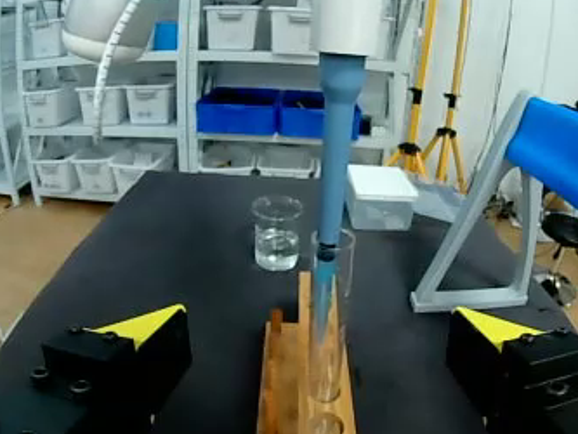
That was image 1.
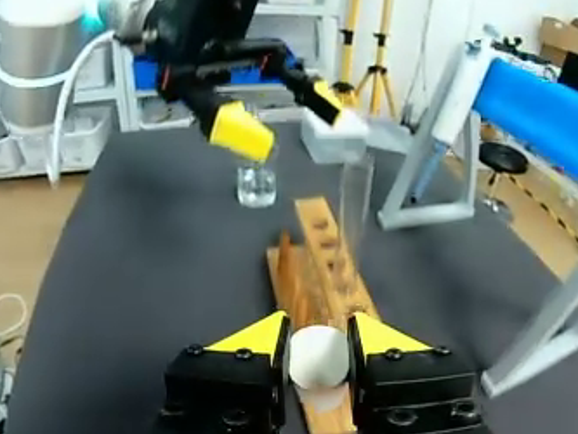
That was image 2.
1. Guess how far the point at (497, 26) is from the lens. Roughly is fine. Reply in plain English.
239 cm, roughly.
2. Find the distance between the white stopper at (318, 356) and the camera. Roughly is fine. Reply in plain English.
10 cm.
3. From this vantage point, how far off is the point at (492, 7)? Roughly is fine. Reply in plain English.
Its depth is about 228 cm.
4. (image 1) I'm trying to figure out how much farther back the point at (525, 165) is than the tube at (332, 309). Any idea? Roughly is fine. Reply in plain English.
It's 10 cm farther away.
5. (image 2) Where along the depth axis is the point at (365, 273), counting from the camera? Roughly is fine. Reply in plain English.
Roughly 45 cm.
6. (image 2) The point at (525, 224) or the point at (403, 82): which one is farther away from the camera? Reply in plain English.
The point at (403, 82) is farther.
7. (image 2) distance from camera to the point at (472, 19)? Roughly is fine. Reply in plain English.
Approximately 233 cm.
